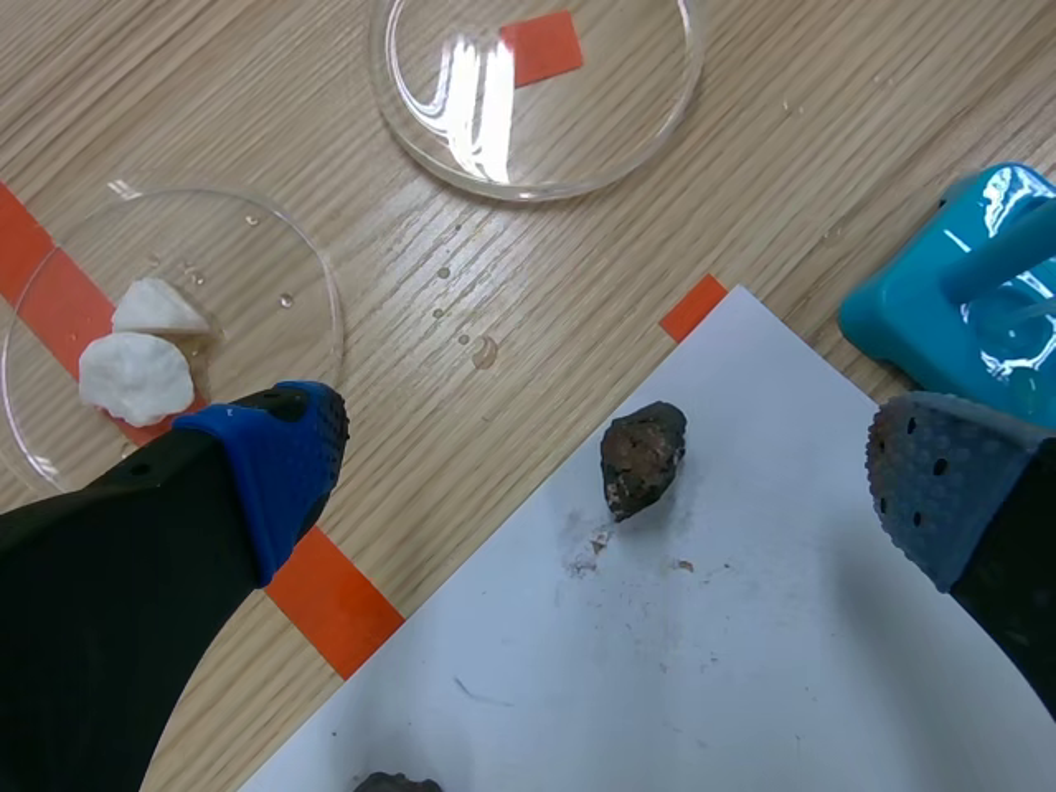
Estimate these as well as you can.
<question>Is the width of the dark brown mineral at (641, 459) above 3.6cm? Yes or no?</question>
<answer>No</answer>
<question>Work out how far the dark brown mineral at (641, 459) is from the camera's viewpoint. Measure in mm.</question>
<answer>140mm</answer>
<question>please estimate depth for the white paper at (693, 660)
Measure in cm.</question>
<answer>15.1cm</answer>
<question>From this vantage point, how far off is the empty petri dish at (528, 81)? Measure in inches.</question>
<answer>7.1in</answer>
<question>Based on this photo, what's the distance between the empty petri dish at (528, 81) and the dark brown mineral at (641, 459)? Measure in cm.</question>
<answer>11.2cm</answer>
